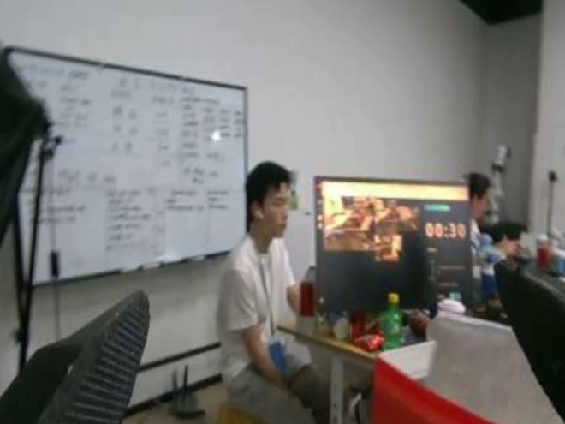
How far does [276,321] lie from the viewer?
190.9 centimetres

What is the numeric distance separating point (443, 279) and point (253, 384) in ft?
2.807

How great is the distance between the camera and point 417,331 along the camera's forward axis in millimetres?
1440

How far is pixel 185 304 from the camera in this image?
9.289 feet

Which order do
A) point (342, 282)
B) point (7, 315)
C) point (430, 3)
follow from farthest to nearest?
point (430, 3), point (7, 315), point (342, 282)

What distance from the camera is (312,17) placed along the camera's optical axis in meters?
3.405

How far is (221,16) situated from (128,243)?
1293mm

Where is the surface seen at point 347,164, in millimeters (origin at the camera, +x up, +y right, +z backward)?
(304, 582, -3723)

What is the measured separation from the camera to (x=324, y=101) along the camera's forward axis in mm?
3504

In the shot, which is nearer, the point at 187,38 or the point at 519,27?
the point at 187,38

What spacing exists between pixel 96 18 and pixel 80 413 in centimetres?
257.4

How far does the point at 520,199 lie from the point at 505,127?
705 mm

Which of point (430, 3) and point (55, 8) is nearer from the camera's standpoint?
point (55, 8)

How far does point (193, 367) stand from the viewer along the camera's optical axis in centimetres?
286.9

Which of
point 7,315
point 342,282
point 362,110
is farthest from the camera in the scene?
point 362,110

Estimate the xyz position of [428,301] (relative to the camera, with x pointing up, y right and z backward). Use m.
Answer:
(-0.243, 0.527, -1.482)

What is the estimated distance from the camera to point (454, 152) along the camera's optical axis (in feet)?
16.518

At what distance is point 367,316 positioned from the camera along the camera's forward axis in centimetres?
145.8

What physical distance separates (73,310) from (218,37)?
157.9 centimetres

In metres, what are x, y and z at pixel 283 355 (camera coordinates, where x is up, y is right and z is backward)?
(-0.490, 0.007, -1.862)

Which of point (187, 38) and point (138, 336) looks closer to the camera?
point (138, 336)

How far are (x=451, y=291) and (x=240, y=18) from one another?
2098mm

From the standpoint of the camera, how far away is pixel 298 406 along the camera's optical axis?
1.714 m
